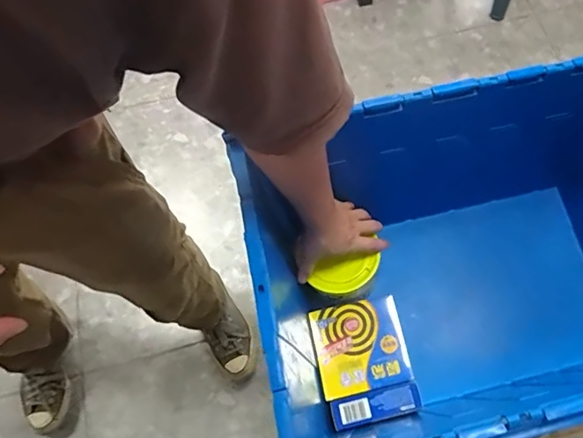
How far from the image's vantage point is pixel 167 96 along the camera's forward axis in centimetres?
177.1

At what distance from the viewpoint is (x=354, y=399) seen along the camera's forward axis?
0.734m

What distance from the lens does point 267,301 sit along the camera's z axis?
56.9 cm

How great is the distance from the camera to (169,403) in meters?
1.346

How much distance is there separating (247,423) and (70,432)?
1.489ft

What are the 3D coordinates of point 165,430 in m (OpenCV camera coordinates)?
(-0.317, 0.543, 1.328)

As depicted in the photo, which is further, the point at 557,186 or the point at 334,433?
the point at 557,186

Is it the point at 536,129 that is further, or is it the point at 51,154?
the point at 536,129

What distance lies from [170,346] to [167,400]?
0.470ft

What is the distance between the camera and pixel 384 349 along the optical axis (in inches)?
30.62

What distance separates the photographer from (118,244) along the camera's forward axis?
2.143 feet

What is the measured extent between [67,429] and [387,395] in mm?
1002

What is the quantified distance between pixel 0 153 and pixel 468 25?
1.755 metres

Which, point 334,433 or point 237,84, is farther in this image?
point 334,433

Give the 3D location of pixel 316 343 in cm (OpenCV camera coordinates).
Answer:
(4.2, 19.7, 78.8)

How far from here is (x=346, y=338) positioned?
0.790m

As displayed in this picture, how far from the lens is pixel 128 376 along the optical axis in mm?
1376

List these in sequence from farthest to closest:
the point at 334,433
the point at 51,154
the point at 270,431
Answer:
the point at 270,431 > the point at 334,433 > the point at 51,154

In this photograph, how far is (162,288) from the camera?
33.58 inches

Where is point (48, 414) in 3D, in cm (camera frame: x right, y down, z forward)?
(-58.6, 48.2, 131.6)

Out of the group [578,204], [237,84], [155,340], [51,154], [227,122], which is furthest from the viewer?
[155,340]

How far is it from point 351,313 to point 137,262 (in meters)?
0.331

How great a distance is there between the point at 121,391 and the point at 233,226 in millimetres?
534
